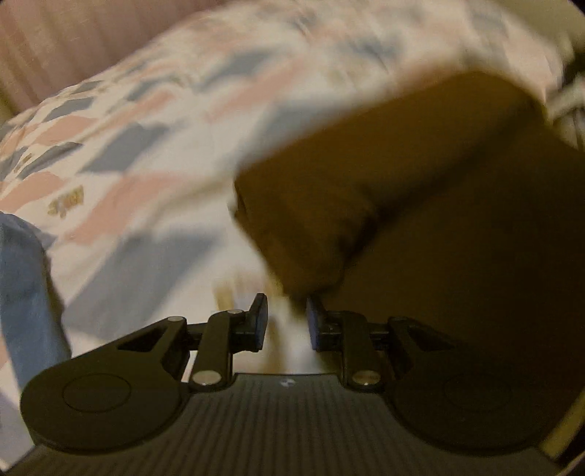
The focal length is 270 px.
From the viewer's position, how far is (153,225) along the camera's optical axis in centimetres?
24.5

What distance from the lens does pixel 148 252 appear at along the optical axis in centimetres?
22.7

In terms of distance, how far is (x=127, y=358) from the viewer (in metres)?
0.061

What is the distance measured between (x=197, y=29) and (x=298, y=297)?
93.8cm

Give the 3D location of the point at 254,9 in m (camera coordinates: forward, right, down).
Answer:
(0.677, -0.113, -0.749)

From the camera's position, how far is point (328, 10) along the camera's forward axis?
0.540 metres

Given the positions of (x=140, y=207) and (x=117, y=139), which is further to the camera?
(x=117, y=139)

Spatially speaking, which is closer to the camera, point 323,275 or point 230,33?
point 323,275

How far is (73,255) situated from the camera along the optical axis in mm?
251

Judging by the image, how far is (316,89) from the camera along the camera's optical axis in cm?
32.4

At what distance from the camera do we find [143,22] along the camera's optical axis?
3.443ft

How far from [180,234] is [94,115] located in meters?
0.538

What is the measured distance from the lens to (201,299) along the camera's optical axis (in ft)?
0.637

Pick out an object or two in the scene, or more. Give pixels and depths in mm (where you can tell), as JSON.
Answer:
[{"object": "checked bedspread", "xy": [153, 154], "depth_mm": 328}, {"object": "blue cloth", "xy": [22, 293]}, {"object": "brown garment", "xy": [420, 204], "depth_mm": 190}]

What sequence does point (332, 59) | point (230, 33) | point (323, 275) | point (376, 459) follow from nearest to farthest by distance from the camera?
point (376, 459), point (323, 275), point (332, 59), point (230, 33)

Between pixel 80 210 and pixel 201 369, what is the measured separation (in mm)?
356

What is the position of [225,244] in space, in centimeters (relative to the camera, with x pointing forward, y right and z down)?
(22.0, -5.1, 0.9)

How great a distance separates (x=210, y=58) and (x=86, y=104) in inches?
15.41
